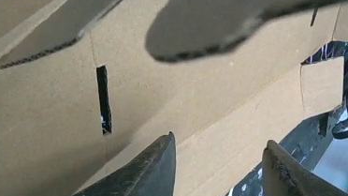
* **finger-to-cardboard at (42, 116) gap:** 6.6 cm.
